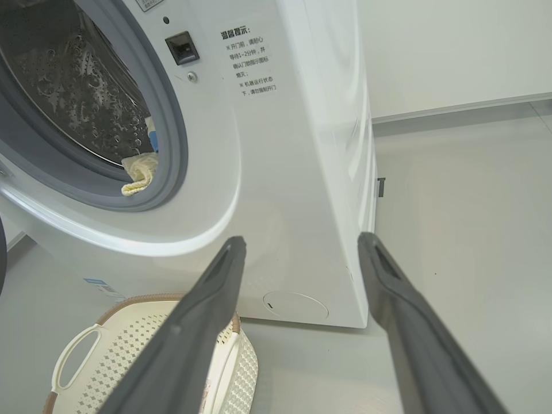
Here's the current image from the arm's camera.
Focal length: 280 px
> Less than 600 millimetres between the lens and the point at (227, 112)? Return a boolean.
True
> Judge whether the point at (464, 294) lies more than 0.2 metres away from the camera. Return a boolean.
True
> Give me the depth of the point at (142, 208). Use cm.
37.9 centimetres
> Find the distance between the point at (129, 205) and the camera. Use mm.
383 millimetres
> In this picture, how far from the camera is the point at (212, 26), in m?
0.185 metres
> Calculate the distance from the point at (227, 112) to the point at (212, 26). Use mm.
65 millimetres
